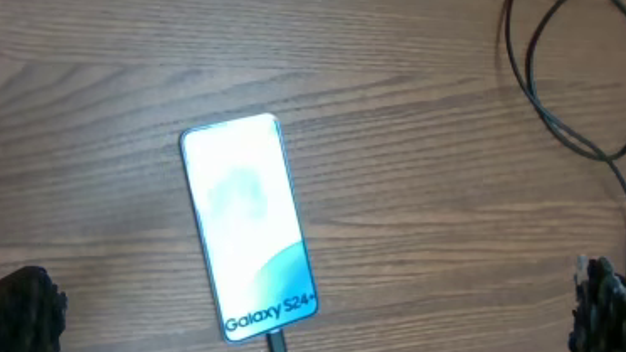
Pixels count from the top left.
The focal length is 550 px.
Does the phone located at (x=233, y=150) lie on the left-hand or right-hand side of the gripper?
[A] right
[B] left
B
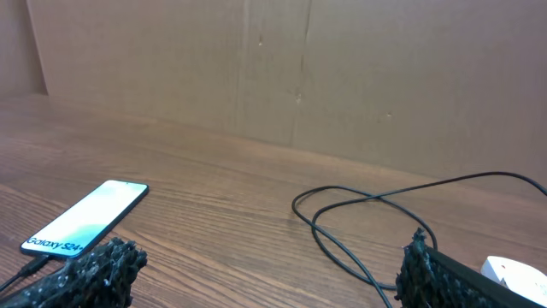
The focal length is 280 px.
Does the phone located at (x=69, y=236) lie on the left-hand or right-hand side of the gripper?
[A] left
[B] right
A
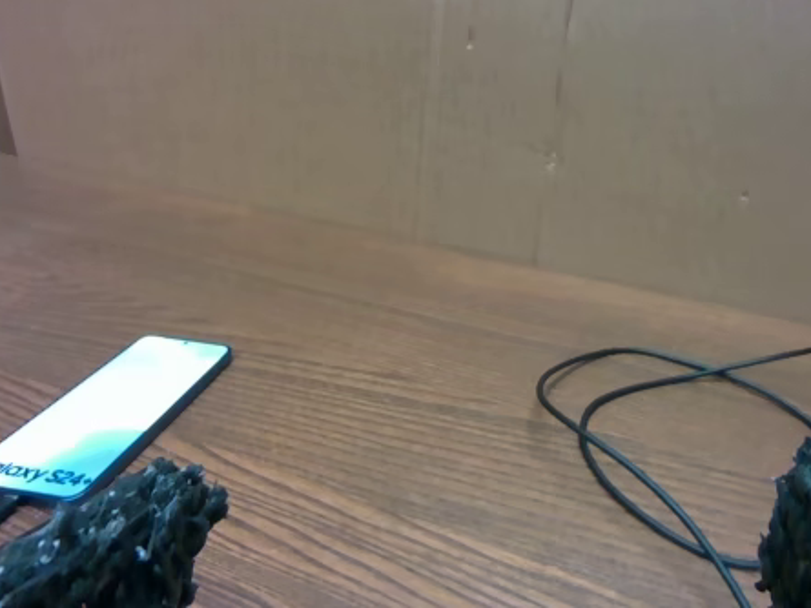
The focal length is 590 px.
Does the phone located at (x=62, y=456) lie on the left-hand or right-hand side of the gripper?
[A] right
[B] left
B
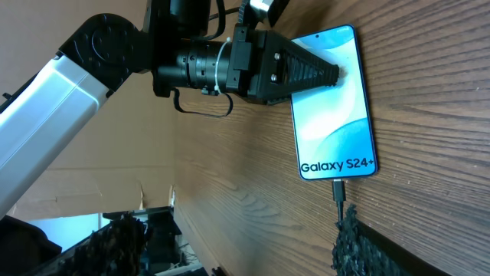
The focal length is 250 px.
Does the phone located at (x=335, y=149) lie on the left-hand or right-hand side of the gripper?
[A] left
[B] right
B
